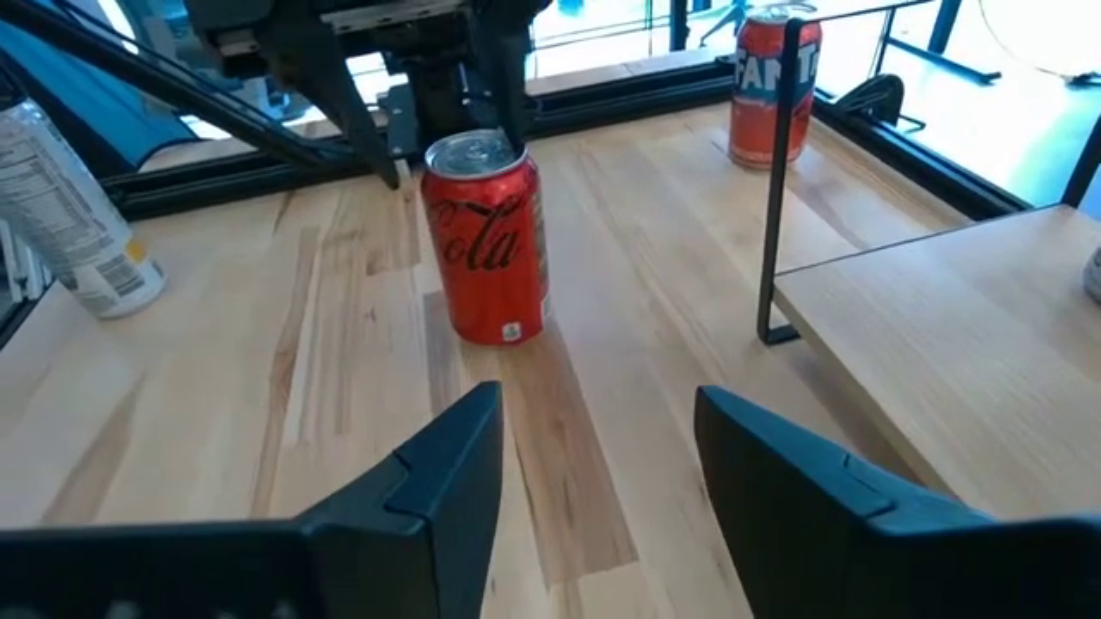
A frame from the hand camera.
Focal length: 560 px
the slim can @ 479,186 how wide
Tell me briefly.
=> Looks like 62 mm.
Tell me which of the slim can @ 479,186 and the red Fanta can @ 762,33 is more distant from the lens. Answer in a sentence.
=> I think the red Fanta can.
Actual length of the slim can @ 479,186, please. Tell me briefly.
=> Somewhere around 125 mm.
